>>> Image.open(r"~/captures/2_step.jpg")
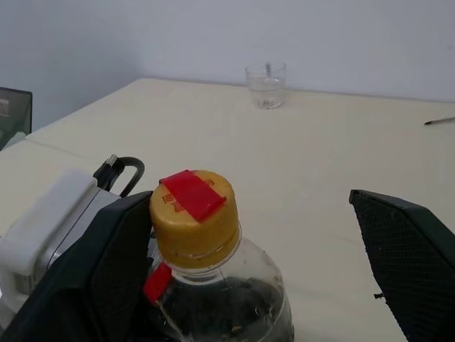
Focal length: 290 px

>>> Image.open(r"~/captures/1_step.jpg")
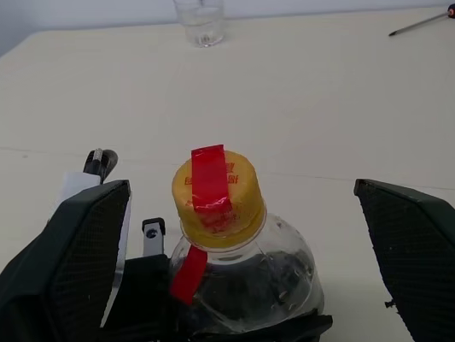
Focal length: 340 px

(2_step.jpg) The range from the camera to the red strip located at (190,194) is 9cm.
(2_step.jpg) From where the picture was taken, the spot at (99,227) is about 7cm away.
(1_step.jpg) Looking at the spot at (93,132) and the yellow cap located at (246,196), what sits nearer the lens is the yellow cap located at (246,196).
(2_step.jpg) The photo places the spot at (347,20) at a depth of 54cm.
